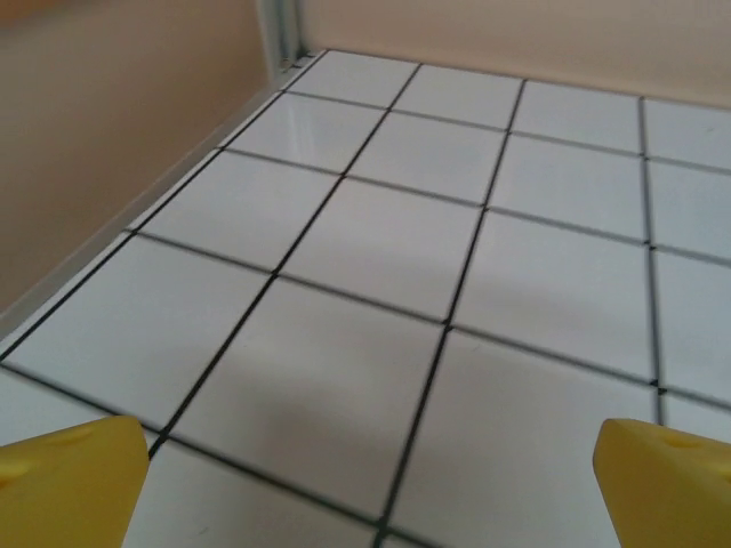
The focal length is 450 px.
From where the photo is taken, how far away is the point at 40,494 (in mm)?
65

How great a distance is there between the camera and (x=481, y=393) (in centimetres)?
20.6

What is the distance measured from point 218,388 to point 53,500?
5.71 inches

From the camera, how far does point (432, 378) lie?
0.212m

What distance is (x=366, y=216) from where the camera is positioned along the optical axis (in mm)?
290

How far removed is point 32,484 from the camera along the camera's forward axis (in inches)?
2.57

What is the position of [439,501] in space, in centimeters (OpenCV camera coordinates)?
(3.0, 8.8, 17.5)

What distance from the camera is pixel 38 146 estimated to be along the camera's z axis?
28.5 centimetres

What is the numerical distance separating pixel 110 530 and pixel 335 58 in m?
0.462

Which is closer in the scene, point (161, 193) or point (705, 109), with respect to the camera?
point (161, 193)

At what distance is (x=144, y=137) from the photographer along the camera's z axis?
1.172 feet

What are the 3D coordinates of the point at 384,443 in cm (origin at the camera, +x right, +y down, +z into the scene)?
(0.9, 7.1, 19.1)

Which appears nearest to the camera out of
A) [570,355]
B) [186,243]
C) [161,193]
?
[570,355]

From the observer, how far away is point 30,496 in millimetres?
63

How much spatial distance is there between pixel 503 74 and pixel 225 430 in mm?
398

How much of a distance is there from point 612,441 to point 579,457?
120mm

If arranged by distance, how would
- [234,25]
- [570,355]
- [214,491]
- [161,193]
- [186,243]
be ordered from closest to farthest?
1. [214,491]
2. [570,355]
3. [186,243]
4. [161,193]
5. [234,25]

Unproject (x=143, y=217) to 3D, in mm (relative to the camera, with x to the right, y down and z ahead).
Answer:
(-143, -38, 292)

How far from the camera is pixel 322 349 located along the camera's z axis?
0.222 metres

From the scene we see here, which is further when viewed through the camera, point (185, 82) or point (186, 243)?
point (185, 82)

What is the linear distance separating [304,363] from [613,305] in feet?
0.543

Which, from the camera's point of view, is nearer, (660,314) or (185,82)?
(660,314)

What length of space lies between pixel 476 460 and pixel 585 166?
238mm
